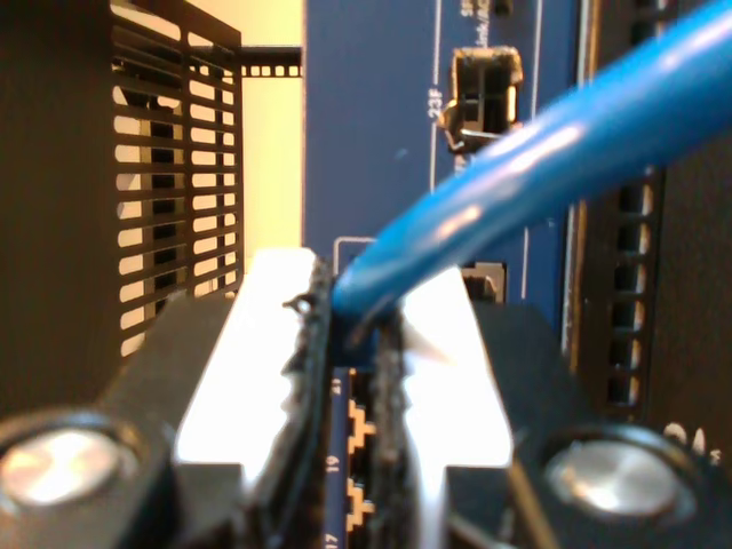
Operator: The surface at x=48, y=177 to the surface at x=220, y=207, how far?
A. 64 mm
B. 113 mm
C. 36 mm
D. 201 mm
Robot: D
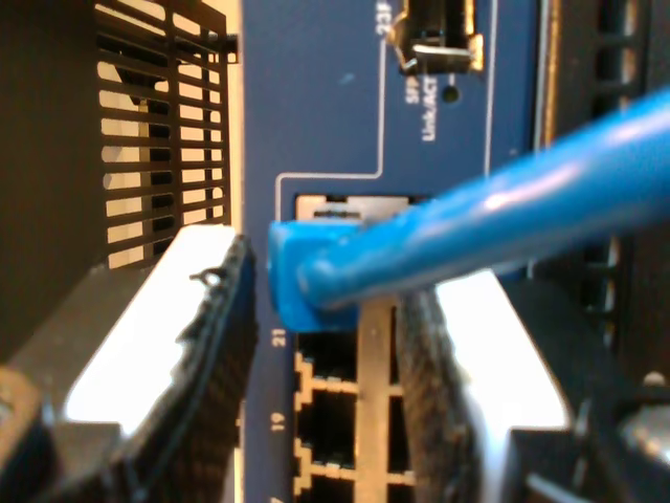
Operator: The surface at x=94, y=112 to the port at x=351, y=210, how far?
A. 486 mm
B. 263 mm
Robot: B
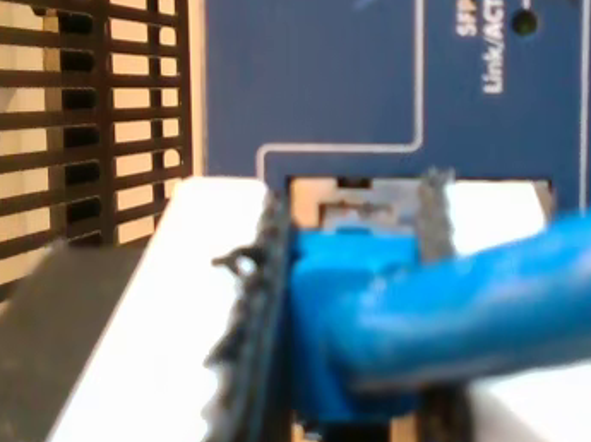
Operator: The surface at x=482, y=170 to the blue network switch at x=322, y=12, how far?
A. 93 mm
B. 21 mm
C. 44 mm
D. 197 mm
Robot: B
